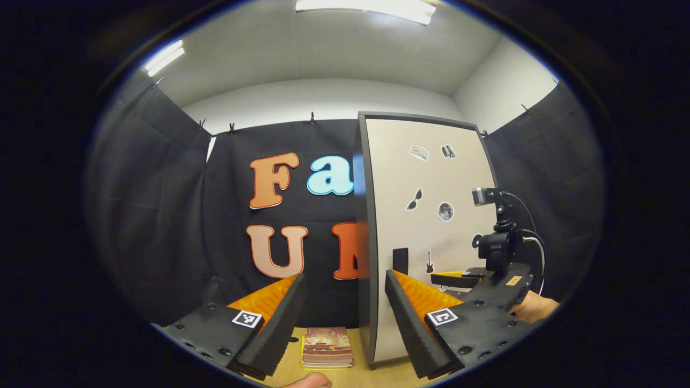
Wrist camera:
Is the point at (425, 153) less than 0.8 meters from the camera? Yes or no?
yes
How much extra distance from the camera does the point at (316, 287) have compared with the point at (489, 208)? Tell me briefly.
Estimated 0.348 meters.
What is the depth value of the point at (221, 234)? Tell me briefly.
0.705 meters or so.
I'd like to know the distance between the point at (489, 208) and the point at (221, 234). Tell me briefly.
Looks like 1.091 meters.
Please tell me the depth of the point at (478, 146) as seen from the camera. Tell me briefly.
The camera is 0.366 meters from the point at (478, 146).
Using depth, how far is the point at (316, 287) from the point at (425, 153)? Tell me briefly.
That's roughly 0.727 meters.
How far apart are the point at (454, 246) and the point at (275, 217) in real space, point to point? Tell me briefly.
Roughly 0.709 meters in a straight line.
